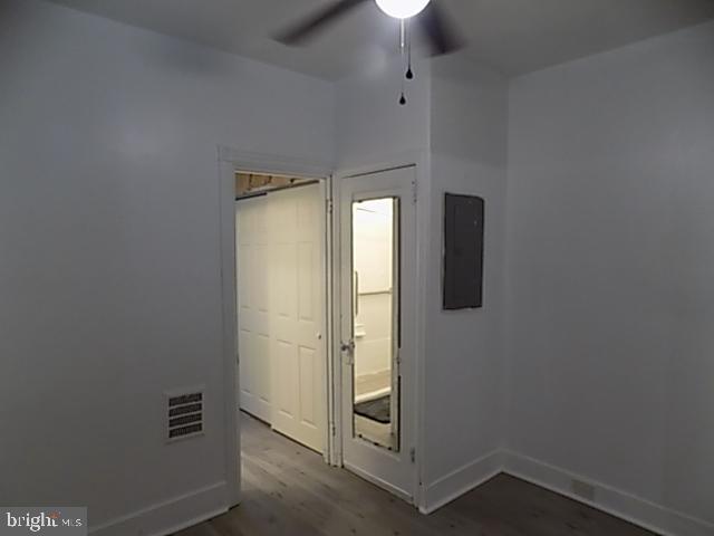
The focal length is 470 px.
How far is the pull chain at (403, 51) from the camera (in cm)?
143.0
